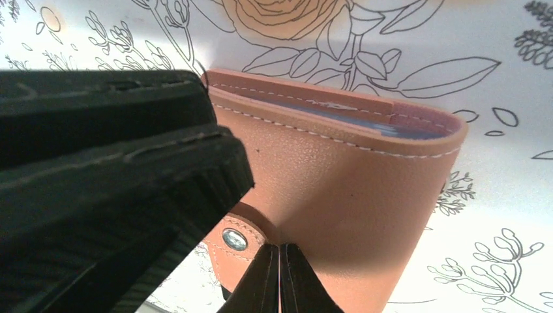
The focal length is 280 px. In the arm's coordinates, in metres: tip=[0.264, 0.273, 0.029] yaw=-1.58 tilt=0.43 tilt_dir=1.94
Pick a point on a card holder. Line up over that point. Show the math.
Card holder: pixel (352, 152)
Spot straight below the gripper: (304, 216)
Offset right in the image ~ 0.018 m
Offset up in the image ~ 0.047 m
Image right, in the arm's axes = (cos(yaw), sin(yaw)) = (cos(-1.58), sin(-1.58)) = (-0.009, -1.000)
Image up, in the arm's axes = (-sin(yaw), cos(yaw)) = (1.000, -0.009)
Move = offset right * image right + offset up * image up = 0.018 * (-0.009, -1.000) + 0.047 * (1.000, -0.009) = (0.047, -0.018) m
Goal = tip + move = (0.264, 0.273) + (0.047, -0.018) = (0.311, 0.255) m
Distance to move = sqrt(0.047**2 + (-0.018)**2) = 0.050 m
Lined up before moving (within 0.02 m)? 0.050 >= 0.02, so no
